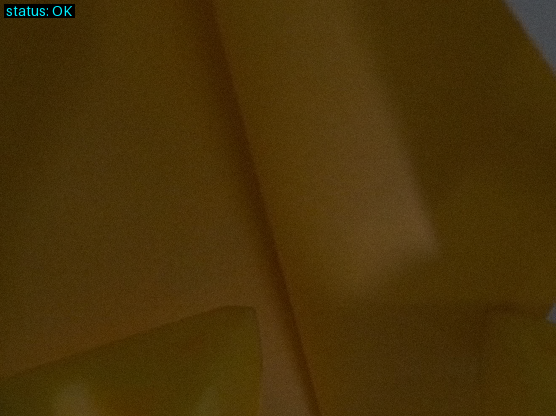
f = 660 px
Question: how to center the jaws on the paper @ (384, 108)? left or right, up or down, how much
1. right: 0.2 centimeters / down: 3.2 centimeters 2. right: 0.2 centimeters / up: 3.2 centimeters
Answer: 2

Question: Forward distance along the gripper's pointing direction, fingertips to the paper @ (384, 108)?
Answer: 1.1 centimeters.

